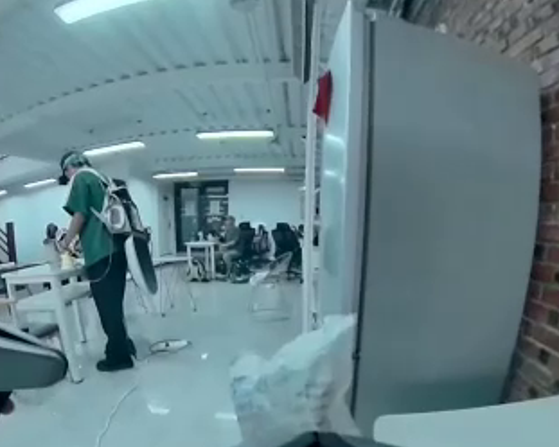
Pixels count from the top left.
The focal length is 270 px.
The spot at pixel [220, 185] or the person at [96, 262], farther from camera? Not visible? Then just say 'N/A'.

The spot at pixel [220, 185] is the more distant one.

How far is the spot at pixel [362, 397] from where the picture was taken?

The depth is 54.8 cm.

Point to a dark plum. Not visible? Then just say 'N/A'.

N/A

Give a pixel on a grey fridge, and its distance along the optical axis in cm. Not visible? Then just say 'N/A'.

[435, 218], 55.3 cm

